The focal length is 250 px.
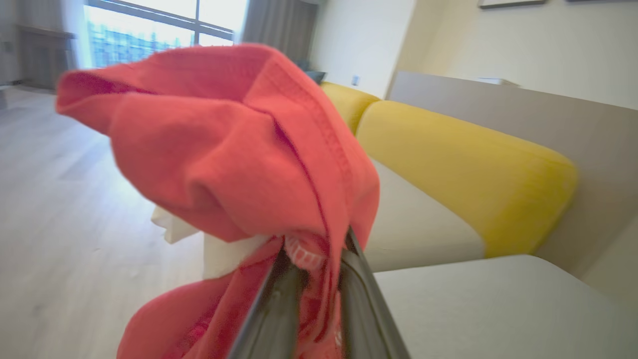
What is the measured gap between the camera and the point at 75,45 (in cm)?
246.0

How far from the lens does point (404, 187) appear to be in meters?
1.000

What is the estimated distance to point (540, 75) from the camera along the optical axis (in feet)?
4.939

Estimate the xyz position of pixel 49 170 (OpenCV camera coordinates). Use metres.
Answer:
(-1.317, -0.043, 1.163)

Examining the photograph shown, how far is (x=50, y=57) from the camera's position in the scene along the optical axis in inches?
89.48

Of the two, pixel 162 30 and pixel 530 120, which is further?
pixel 162 30

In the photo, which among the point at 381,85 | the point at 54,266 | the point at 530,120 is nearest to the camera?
the point at 54,266

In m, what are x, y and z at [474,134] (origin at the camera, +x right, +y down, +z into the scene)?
(0.624, -0.180, 0.980)

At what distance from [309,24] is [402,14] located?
5.919ft

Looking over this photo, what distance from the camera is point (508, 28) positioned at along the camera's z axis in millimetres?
1671

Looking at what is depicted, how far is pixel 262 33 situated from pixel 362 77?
177.0 centimetres

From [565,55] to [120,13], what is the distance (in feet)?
13.818

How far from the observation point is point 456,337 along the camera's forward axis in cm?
38.5

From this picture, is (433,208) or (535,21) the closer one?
(433,208)

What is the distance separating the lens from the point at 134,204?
1.100 metres

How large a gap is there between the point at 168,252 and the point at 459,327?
3.015ft

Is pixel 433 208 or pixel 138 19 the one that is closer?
pixel 433 208

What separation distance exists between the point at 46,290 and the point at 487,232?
138.1 centimetres

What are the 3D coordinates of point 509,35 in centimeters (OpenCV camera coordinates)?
(132.5, -99.6, 166.4)

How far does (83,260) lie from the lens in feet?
2.548

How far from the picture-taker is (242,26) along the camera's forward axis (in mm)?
3169

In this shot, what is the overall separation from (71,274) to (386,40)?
244.8cm

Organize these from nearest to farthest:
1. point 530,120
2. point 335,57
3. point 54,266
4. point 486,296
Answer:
point 486,296 < point 54,266 < point 530,120 < point 335,57
